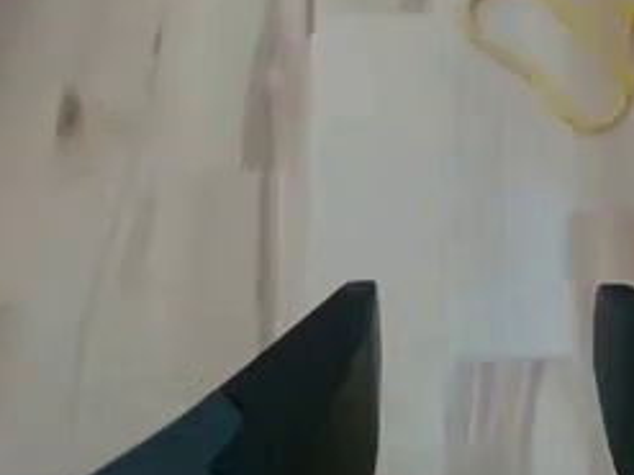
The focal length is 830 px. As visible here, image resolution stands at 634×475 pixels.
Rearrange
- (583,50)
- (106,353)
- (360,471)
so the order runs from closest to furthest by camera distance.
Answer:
(360,471)
(106,353)
(583,50)

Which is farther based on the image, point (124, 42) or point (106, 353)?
point (124, 42)

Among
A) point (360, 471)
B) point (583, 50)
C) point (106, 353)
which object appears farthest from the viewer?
point (583, 50)

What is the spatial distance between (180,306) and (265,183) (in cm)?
4.9

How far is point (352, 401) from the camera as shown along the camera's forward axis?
0.277 feet

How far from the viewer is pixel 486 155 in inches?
11.22

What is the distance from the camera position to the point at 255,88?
0.978 feet

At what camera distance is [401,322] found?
0.885 ft

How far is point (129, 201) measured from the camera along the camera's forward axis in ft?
0.948

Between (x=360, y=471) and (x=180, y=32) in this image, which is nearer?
(x=360, y=471)

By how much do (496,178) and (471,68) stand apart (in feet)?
0.143

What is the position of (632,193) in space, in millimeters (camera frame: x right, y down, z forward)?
(109, -15, 277)

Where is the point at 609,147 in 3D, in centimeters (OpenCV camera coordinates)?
(10.3, -3.2, 28.3)

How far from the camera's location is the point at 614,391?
0.316 ft

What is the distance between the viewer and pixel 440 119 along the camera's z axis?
0.290m

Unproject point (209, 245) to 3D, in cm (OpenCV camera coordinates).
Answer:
(-3.5, 0.2, 28.2)

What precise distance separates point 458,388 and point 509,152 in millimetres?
83

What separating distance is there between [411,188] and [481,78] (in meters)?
0.050

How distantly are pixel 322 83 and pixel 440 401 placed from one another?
0.118 metres

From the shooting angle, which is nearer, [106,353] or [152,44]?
[106,353]

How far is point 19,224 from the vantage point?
0.289 m

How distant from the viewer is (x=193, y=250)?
0.282 meters
